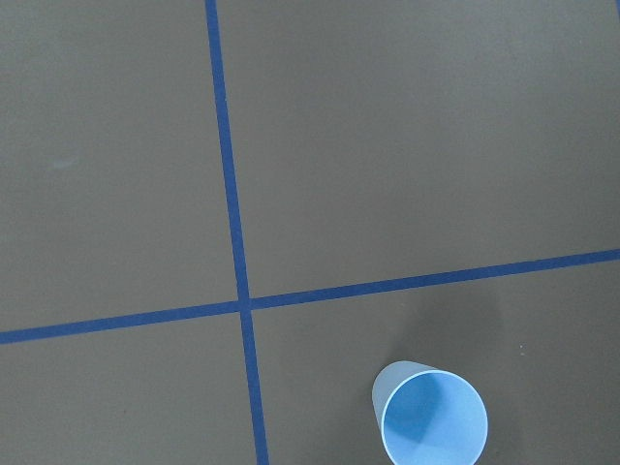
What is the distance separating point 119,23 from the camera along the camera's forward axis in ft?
1.330

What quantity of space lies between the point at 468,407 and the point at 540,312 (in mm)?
131

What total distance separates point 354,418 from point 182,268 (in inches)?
7.94

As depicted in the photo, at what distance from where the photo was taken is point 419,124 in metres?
0.419

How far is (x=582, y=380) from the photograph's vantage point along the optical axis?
0.416 m

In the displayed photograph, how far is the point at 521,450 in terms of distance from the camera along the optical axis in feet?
1.338

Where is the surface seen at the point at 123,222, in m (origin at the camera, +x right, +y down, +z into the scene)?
(-0.164, -0.011, 0.395)

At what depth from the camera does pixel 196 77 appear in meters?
0.407

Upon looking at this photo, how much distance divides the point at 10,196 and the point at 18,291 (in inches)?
3.26

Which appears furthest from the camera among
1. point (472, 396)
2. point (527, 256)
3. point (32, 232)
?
point (527, 256)

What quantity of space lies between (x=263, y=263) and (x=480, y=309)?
8.02 inches

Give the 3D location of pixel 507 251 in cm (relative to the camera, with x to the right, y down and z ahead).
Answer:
(18.3, 1.6, 41.7)

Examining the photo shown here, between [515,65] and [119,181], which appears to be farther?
[515,65]

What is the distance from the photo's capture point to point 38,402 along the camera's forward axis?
1.250 ft

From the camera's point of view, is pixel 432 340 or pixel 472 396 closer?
pixel 472 396

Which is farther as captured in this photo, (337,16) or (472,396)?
(337,16)

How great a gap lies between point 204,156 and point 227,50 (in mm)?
100

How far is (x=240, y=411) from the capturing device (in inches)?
15.44

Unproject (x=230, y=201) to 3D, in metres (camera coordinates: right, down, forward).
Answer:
(-0.071, -0.030, 0.402)

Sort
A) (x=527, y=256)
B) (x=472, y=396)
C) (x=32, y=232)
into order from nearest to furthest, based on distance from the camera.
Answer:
(x=472, y=396), (x=32, y=232), (x=527, y=256)

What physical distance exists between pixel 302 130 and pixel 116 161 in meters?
0.167

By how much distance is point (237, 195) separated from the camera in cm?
40.3

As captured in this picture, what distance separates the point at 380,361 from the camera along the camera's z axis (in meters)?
0.404
